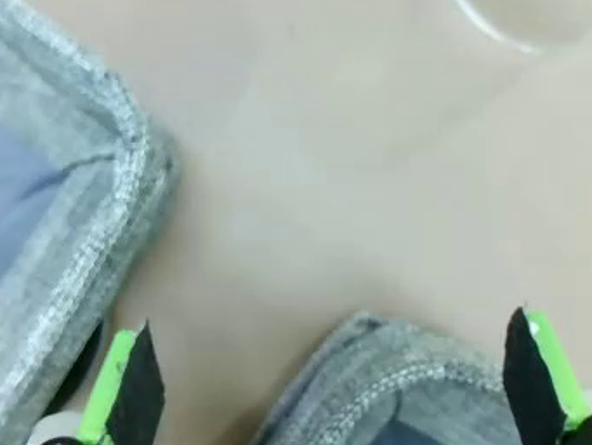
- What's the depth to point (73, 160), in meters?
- I'd say 0.233 meters.
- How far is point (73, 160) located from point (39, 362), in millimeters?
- approx 93 millimeters
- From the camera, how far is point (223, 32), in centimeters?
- Roughly 25.4 centimeters from the viewpoint.
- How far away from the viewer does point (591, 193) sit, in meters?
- Depth: 0.270 meters.
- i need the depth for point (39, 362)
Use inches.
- Depth: 6.5 inches.
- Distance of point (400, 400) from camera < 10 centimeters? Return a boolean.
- False
